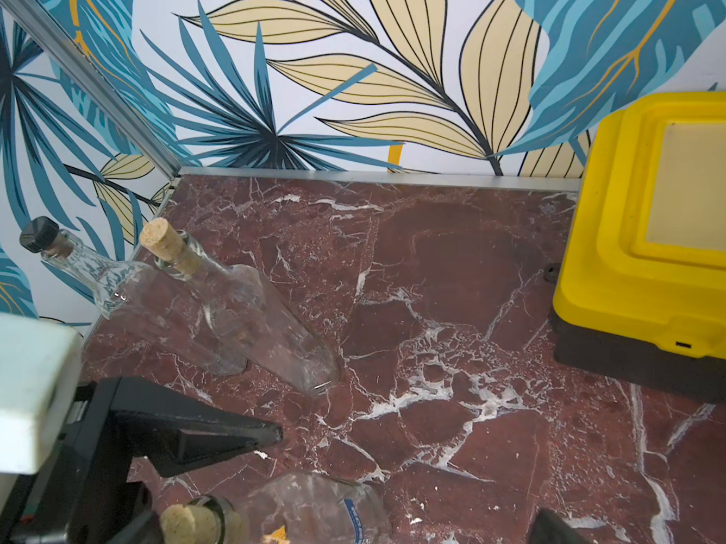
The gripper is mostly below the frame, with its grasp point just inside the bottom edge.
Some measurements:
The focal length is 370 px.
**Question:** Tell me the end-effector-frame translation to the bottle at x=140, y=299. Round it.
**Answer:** left 20 cm, down 6 cm and forward 27 cm

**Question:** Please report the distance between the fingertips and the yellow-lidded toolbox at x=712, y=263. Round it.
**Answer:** 26 cm

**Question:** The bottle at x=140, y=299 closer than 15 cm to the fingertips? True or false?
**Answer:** false

